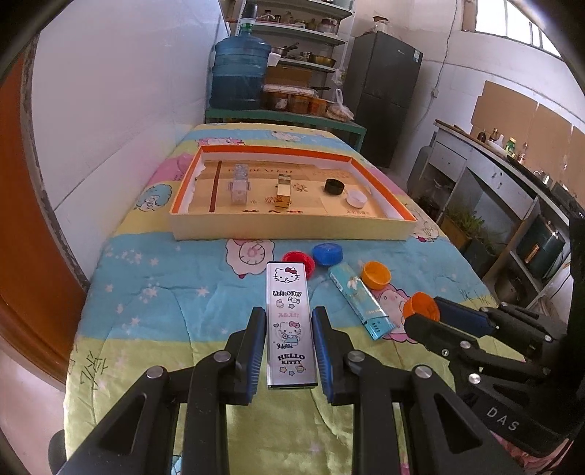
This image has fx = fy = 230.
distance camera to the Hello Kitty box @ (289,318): 12.1 centimetres
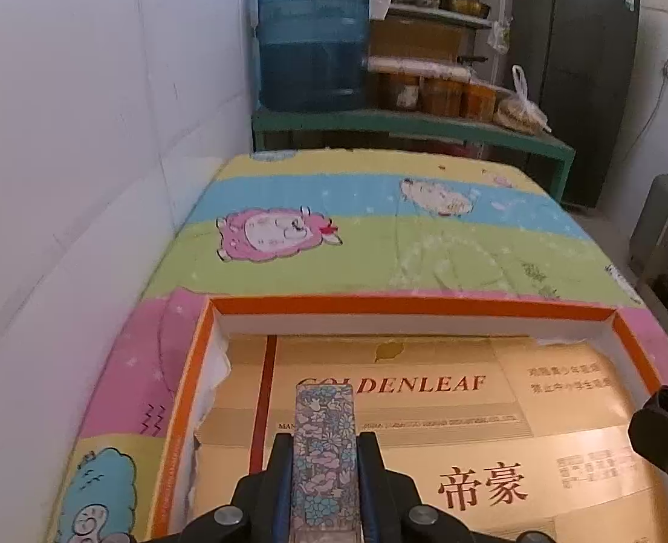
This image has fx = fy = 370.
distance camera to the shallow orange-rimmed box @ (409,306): 22.8 centimetres
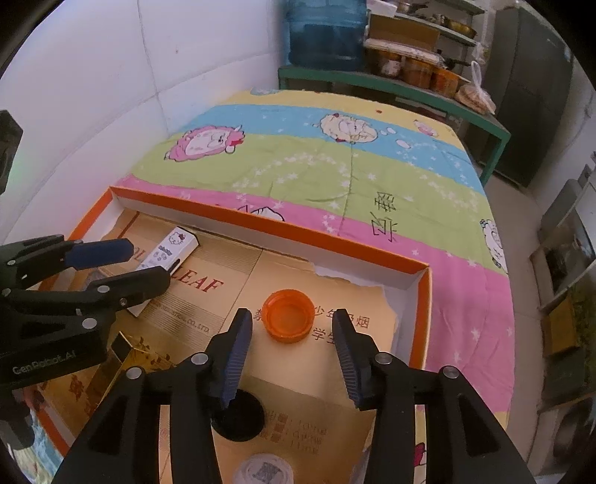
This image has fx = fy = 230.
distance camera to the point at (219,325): 13.5 centimetres
